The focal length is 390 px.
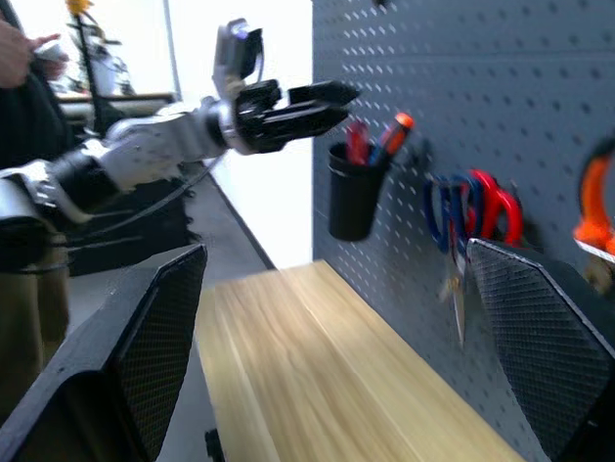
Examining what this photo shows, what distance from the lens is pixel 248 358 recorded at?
1.804 ft

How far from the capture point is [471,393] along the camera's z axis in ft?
1.55

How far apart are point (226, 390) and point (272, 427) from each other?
85 millimetres

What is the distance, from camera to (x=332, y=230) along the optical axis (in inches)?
21.12

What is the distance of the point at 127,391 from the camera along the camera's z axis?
6.1 cm

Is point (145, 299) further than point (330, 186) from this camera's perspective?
No

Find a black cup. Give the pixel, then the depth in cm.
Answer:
(353, 202), 47.8 cm

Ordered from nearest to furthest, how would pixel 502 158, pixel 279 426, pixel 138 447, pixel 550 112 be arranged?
pixel 138 447
pixel 550 112
pixel 502 158
pixel 279 426

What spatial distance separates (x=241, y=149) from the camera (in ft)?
1.33

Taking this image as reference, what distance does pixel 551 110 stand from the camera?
12.14 inches

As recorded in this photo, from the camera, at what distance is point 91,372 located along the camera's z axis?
5.7 centimetres

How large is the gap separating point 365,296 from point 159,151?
44.3 centimetres

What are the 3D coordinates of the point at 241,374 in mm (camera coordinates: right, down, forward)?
(-91, 195, 522)

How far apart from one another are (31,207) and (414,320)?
500 mm

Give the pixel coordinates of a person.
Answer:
[21, 115]

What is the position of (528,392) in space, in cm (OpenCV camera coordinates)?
(4.6, 3.4, 7.9)

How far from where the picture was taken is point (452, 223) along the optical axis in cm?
37.6

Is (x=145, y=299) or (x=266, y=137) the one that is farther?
(x=266, y=137)
